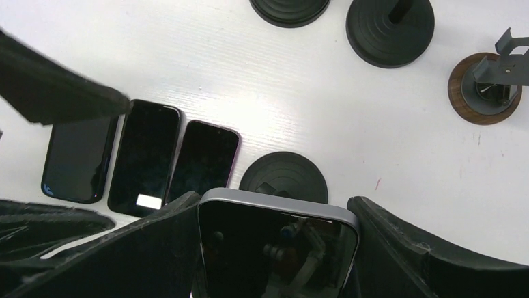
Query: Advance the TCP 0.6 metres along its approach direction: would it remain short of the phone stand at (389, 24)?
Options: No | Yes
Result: No
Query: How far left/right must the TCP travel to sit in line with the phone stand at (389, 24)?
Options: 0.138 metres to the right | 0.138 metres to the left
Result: 0.138 metres to the right
